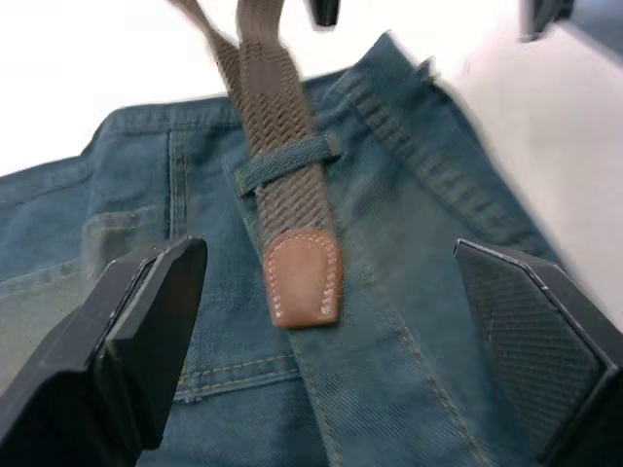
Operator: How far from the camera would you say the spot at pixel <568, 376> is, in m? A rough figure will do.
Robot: 0.06m.
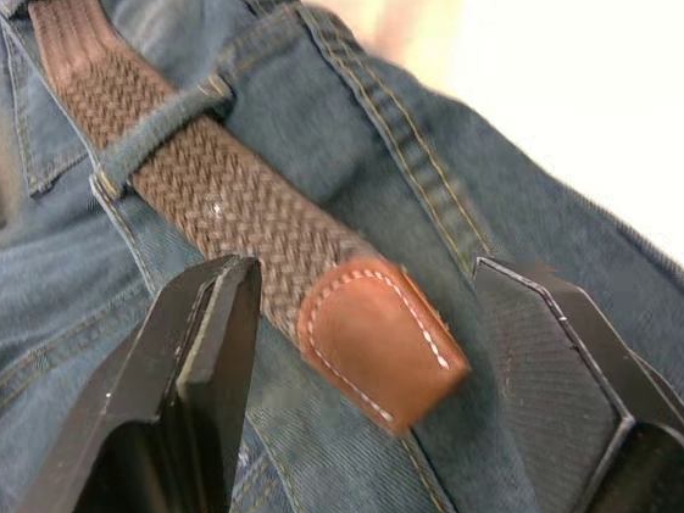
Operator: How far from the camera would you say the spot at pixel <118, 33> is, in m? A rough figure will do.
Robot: 0.21m.
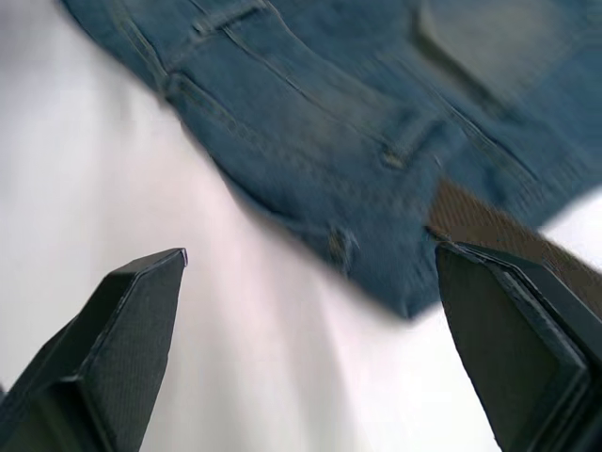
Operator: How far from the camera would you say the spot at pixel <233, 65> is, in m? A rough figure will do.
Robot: 0.27m.
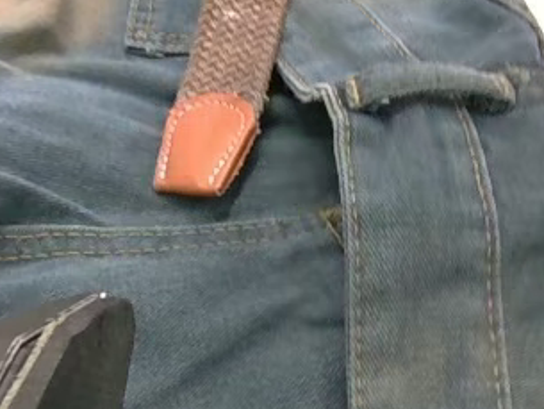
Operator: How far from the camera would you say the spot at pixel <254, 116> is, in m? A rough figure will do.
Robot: 0.20m.
